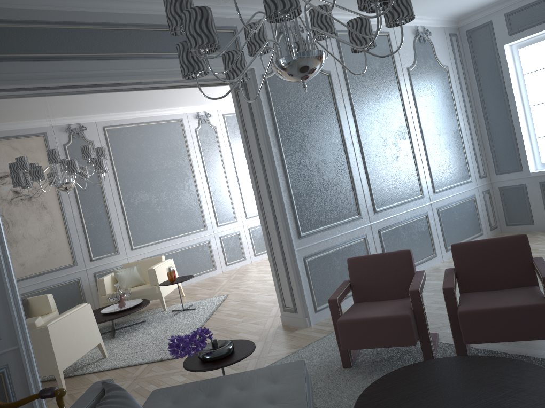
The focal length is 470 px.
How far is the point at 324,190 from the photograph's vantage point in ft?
14.1

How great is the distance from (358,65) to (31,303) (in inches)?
180

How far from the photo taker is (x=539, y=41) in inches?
213

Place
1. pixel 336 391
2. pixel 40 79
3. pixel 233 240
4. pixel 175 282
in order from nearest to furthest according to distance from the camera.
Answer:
pixel 336 391
pixel 40 79
pixel 175 282
pixel 233 240

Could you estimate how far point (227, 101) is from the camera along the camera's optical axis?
309 inches

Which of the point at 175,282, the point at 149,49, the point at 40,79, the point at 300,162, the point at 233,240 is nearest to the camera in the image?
the point at 40,79

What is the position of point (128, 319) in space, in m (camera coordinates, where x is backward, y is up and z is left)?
(-5.81, -1.41, 1.75)

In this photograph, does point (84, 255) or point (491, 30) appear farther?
point (84, 255)

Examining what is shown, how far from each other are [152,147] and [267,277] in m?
2.67

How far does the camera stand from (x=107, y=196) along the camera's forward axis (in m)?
6.76

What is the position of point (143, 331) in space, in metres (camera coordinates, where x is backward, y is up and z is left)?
(-5.09, -1.36, 1.38)

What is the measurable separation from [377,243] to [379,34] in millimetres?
2203

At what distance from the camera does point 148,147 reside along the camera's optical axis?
720cm

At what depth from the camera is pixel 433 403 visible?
1.96m

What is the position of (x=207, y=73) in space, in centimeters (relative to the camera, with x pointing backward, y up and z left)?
(-206, 57, 28)

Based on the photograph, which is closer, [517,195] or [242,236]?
[517,195]

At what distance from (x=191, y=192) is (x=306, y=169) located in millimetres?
3723

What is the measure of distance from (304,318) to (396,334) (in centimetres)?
138

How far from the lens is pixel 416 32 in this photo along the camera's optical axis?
17.5ft

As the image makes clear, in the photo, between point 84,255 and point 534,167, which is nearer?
point 534,167

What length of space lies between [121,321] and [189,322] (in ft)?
4.13

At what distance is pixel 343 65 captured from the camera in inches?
84.0

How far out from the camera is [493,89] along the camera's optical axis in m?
5.78
